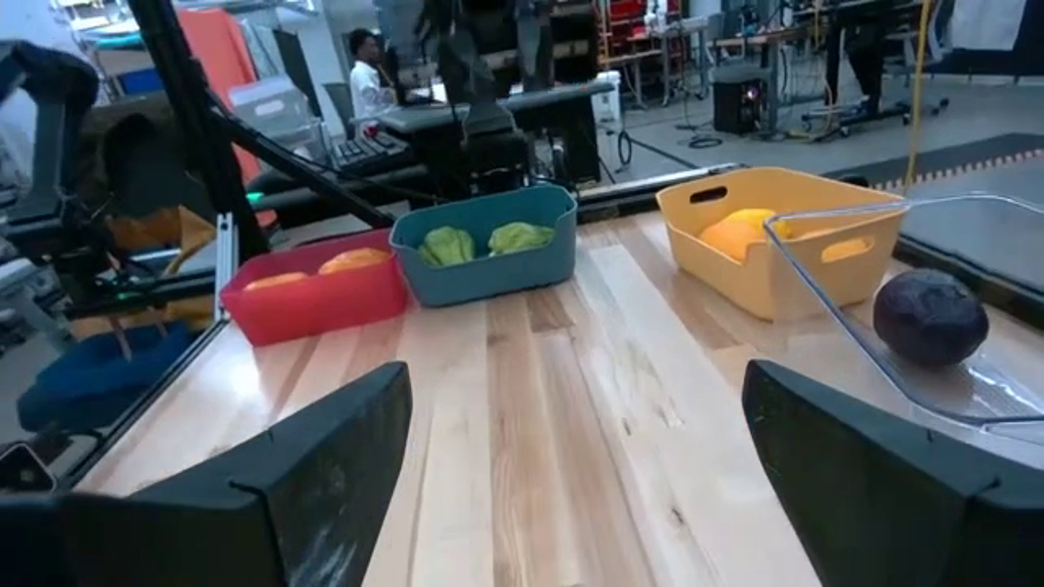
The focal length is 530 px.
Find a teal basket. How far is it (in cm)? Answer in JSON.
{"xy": [542, 204], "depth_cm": 65.4}
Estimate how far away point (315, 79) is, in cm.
500.9
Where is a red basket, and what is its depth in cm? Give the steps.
Pixel: (328, 302)
Edge pixels: (227, 309), (398, 270)
Apparent size = √((398 − 227)² + (309 − 270)²) = 175 px
Physical size ≈ 17.7 cm
Distance = focal length × physical size / apparent size = 530 × 17.7 / 175 = 53.6 cm
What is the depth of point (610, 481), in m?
0.32
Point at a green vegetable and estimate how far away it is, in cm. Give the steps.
Pixel: (447, 250)
Edge pixels: (421, 247), (473, 247)
Apparent size = 473 − 421 = 52 px
Physical size ≈ 6.1 cm
Distance = focal length × physical size / apparent size = 530 × 6.1 / 52 = 62.2 cm
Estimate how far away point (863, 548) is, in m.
0.07
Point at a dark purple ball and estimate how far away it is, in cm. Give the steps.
Pixel: (930, 312)
Edge pixels: (895, 352), (963, 284)
Apparent size = √((963 − 895)² + (352 − 284)²) = 96 px
Physical size ≈ 5.9 cm
Distance = focal length × physical size / apparent size = 530 × 5.9 / 96 = 32.6 cm
